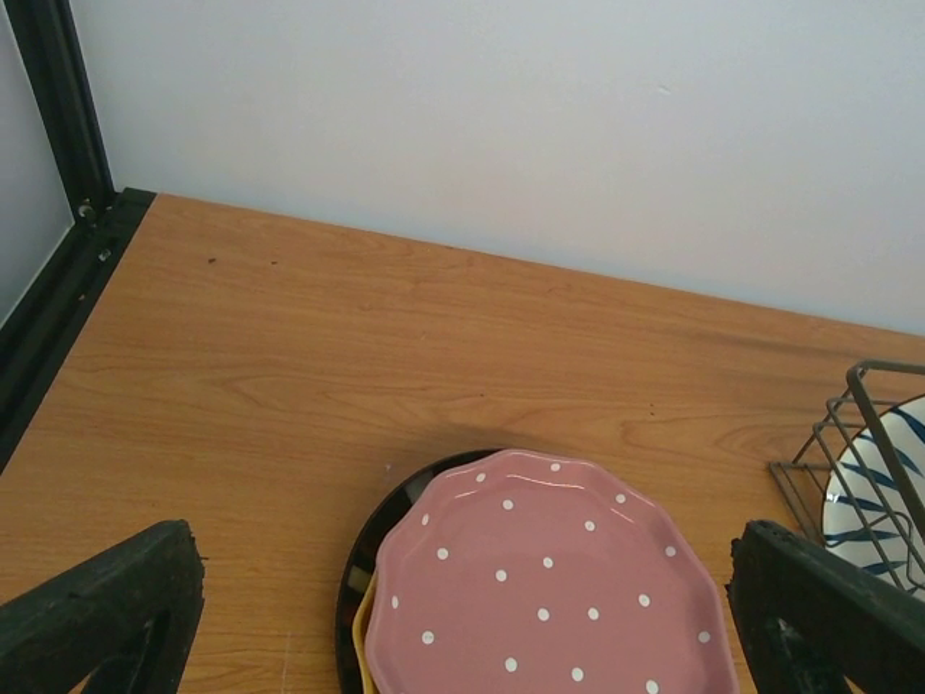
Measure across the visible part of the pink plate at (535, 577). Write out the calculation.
Actual size ≈ 19.0 cm
Edges: (377, 571), (706, 571)
Size in pixels = 706 − 377 = 329 px
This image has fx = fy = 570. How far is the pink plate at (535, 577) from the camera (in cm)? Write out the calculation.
Distance from the camera = focal length × actual size ÷ size in pixels = 570 × 19.0 ÷ 329 = 32.9 cm
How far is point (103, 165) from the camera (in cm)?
50.0
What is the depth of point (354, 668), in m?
0.28
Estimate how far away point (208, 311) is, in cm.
43.9
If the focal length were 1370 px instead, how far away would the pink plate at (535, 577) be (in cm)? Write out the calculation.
Distance from the camera = focal length × actual size ÷ size in pixels = 1370 × 19.0 ÷ 329 = 79.1 cm
